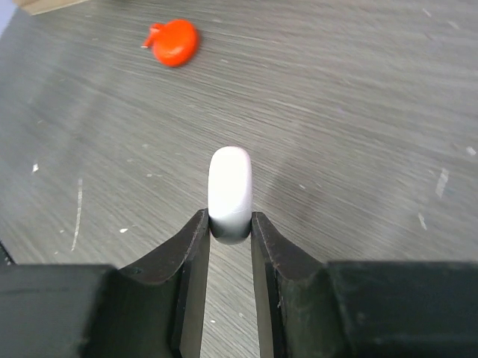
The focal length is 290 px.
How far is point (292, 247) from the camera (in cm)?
9.4
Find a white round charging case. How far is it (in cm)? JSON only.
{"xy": [230, 187], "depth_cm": 13.0}
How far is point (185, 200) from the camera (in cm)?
25.5
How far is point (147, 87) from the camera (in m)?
0.317
